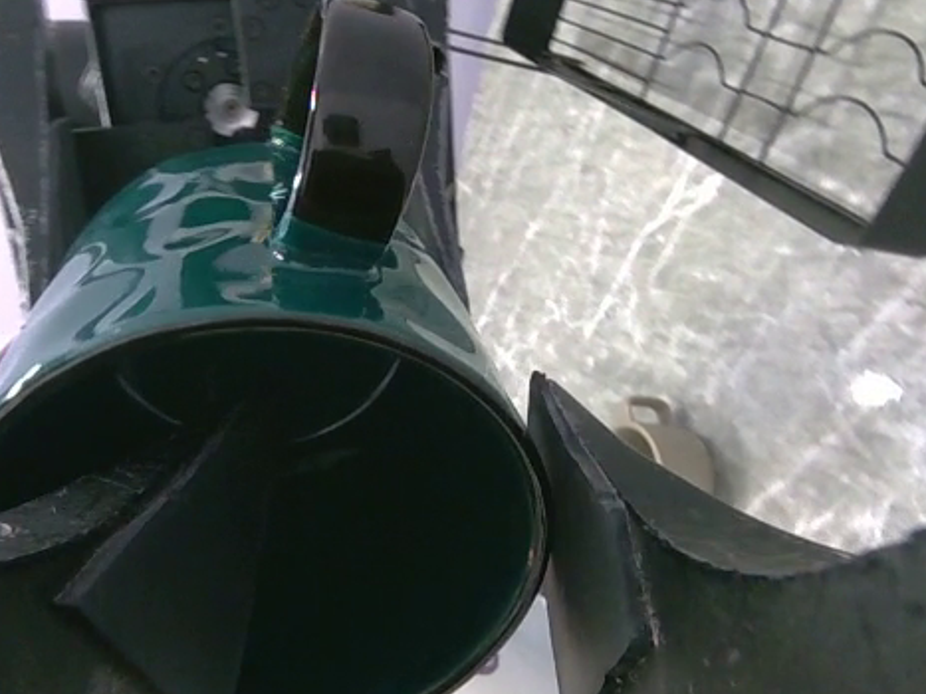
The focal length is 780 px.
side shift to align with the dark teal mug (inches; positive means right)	-0.7
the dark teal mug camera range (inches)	4.2
